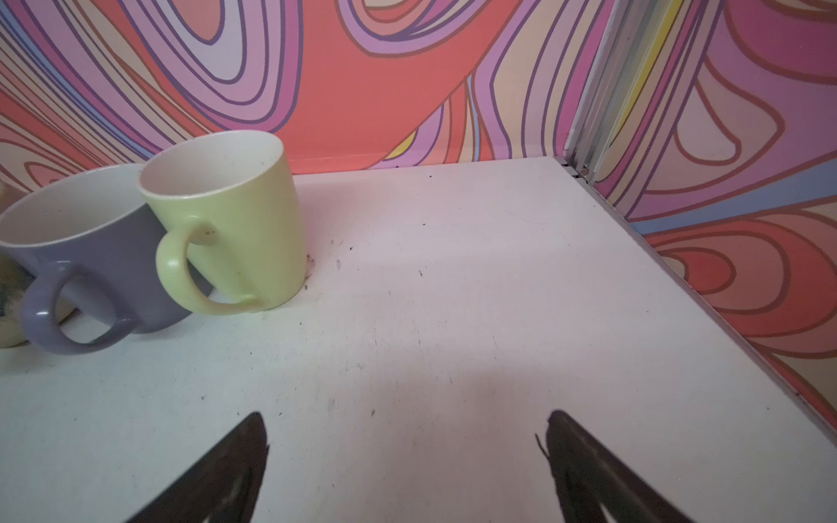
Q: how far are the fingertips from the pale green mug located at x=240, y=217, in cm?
14.4 cm
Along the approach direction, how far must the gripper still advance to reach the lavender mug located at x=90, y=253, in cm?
8.6 cm
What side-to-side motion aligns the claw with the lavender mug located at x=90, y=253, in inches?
7.0 in to the left
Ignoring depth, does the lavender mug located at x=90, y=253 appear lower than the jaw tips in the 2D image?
no
